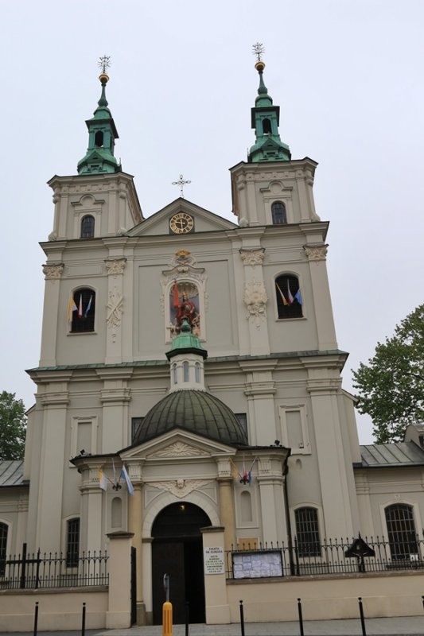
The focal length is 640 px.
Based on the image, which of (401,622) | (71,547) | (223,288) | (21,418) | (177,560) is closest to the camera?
(401,622)

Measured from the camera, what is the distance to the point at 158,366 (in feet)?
89.2

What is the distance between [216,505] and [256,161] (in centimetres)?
1840

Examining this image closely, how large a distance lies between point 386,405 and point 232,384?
11.9m

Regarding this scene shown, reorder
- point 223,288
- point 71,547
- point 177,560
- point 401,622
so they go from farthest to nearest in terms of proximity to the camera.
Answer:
point 223,288
point 71,547
point 177,560
point 401,622

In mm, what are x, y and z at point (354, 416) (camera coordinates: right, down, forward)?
(6196, 4310, 27703)

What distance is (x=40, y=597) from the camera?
17438 millimetres

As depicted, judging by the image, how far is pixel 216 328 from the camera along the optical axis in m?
28.5

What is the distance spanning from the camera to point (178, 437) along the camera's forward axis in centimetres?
2145

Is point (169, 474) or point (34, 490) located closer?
point (169, 474)

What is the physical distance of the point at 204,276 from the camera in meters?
29.6

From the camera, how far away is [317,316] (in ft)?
92.4

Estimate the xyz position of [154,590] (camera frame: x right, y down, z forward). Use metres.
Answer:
(-1.77, 8.42, 19.67)

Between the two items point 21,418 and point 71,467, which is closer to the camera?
point 71,467

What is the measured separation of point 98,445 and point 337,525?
10.1 m

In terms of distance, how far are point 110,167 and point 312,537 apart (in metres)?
21.0

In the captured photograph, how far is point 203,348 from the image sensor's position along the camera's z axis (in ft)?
89.9

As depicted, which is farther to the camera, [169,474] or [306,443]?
[306,443]

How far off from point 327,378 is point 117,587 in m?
13.0

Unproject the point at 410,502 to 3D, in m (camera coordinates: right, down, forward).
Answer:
(8.35, 7.77, 26.84)

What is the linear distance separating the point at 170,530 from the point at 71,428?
7.83 meters

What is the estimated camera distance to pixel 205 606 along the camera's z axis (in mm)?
17078

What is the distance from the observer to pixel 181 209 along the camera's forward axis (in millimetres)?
31000
